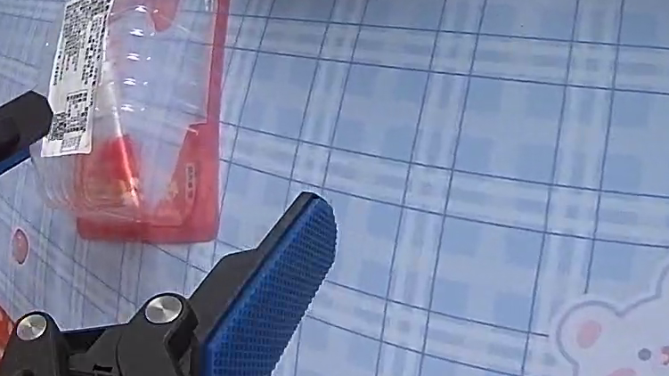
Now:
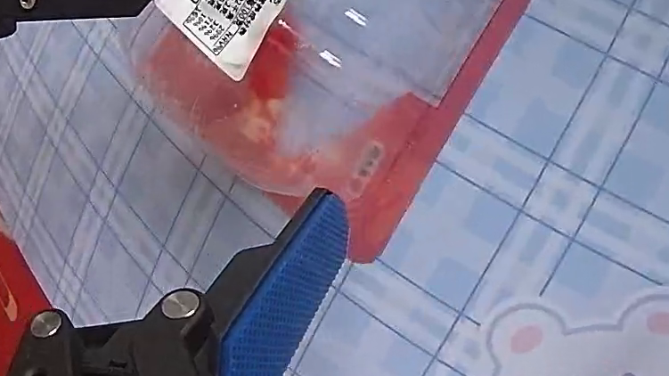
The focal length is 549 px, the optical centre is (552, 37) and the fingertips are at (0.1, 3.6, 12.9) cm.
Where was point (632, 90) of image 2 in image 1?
[597, 105]
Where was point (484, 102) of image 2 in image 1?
[485, 159]
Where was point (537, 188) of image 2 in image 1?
[551, 209]
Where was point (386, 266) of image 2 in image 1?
[455, 318]
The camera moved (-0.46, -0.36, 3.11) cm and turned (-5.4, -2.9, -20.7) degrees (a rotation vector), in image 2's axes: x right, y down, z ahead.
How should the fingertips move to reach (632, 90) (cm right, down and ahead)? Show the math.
In image 1: (597, 105)
Lens distortion: small
With the camera's turn undone = (597, 105) rotated by (5.4, 2.9, 20.7) degrees = (606, 71)
Shift in x = 606 − 632 = -26 px
Pixels from centre = 606 − 552 = 54 px
Depth = (focal length × move right − pixels from centre × move ahead) / shift = (549 × (-0.46) − 54 × 3.11) / (-26) = (-252.54 − 167.94) / (-26) = -420.48 / (-26) = 16.2 cm
Right of the camera = (x − centre x) × depth / focal length = (632 − 552) × 16.2 / 549 = 2.4 cm
Down from the camera = (y − centre y) × depth / focal length = (90 − 37) × 16.2 / 549 = 1.6 cm
Offset = (right, down, depth) − fingertips = (2.4, 1.6, 16.2) − (0.1, 3.6, 12.9) = (2.3, -2.0, 3.3) cm
Between the fingers? no
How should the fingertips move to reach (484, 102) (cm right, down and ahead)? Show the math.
In image 1: (485, 159)
Lens distortion: small
With the camera's turn undone = (485, 159) rotated by (5.4, 2.9, 20.7) degrees = (484, 80)
Shift in y = 80 − 102 = -22 px
Pixels from centre = 80 − 37 = 43 px
Depth = (focal length × move down − pixels from centre × move ahead) / shift = (549 × (-0.36) − 43 × 3.11) / (-22) = (-197.64 − 133.73) / (-22) = -331.37 / (-22) = 15.1 cm
Right of the camera = (x − centre x) × depth / focal length = (484 − 552) × 15.1 / 549 = -1.9 cm
Down from the camera = (y − centre y) × depth / focal length = (102 − 37) × 15.1 / 549 = 1.8 cm
Offset = (right, down, depth) − fingertips = (-1.9, 1.8, 15.1) − (0.1, 3.6, 12.9) = (-2.0, -1.8, 2.2) cm
Between the fingers? no
